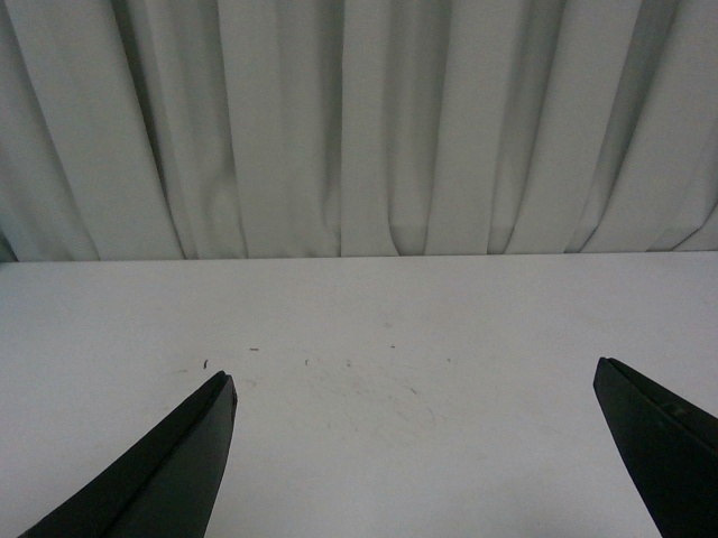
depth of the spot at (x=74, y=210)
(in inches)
24.3 inches.
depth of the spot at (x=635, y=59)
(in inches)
20.6 inches.
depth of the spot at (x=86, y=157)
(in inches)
22.2 inches.
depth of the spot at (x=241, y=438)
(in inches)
15.7 inches.
